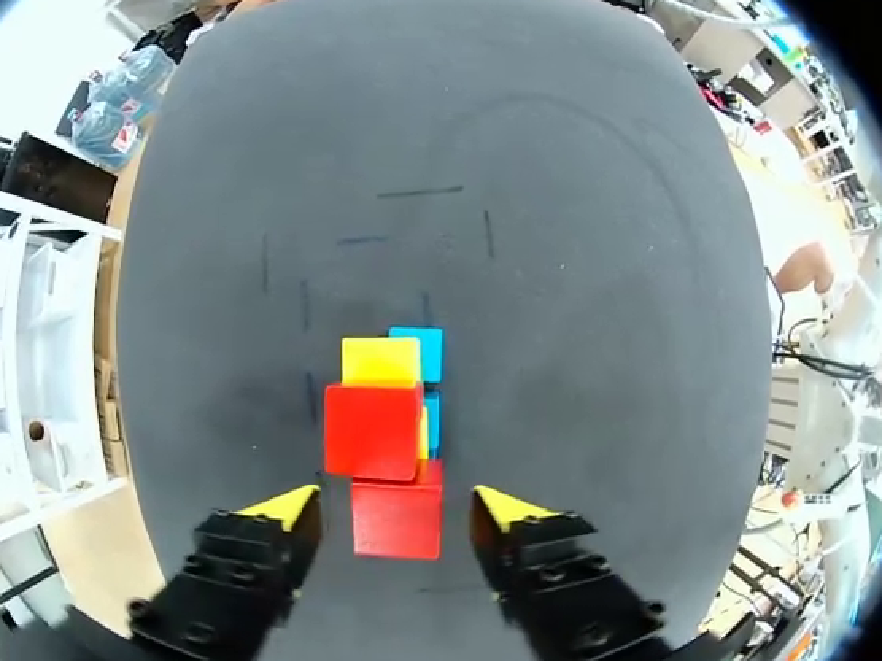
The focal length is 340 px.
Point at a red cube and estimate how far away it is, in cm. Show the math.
Position in the image: (372, 421)
Opposite edges: (324, 433), (418, 433)
Span in pixels = 418 − 324 = 94 px
True span ≈ 3.0 cm
Depth = focal length × true span ÷ span in pixels = 340 × 3.0 ÷ 94 = 10.9 cm
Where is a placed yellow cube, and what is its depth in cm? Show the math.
Position in the image: (380, 361)
Opposite edges: (342, 361), (420, 361)
Span in pixels = 420 − 342 = 78 px
True span ≈ 3.1 cm
Depth = focal length × true span ÷ span in pixels = 340 × 3.1 ÷ 78 = 13.5 cm
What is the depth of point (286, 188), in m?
0.225
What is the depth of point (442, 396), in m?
0.219
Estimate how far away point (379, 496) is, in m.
0.105
